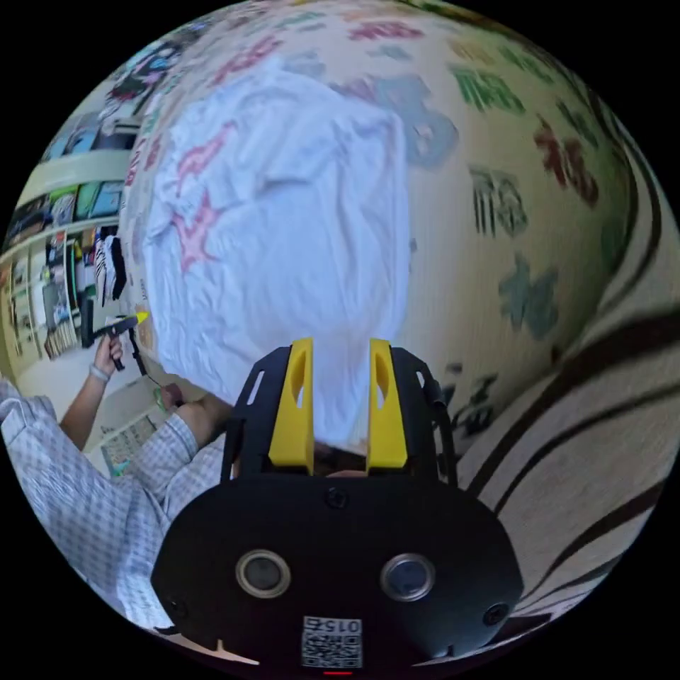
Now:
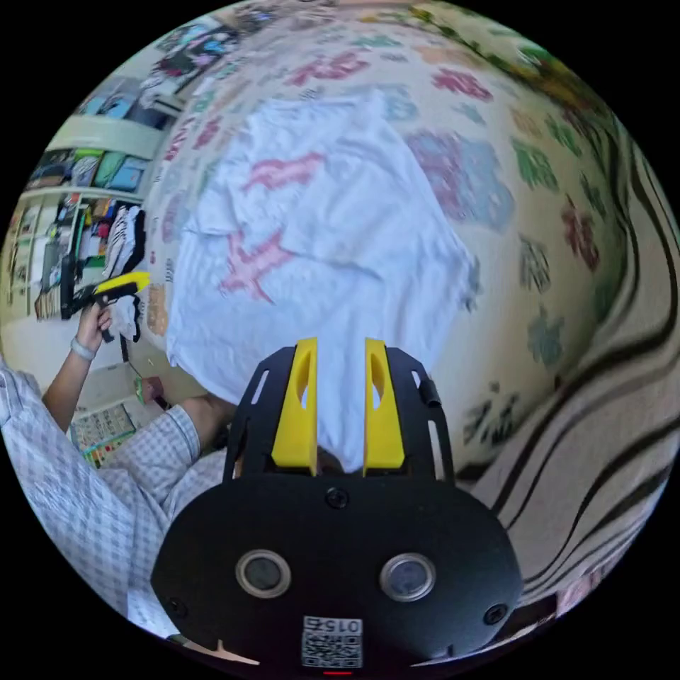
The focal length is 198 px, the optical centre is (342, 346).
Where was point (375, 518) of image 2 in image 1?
on the gripper
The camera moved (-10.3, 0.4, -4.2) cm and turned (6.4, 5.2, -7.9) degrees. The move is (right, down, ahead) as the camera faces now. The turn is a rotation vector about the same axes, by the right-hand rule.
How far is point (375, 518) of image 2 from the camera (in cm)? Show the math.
Match in image 1: it moves with the camera, so can't triangulate
Estimated depth ≈ 3.9 cm
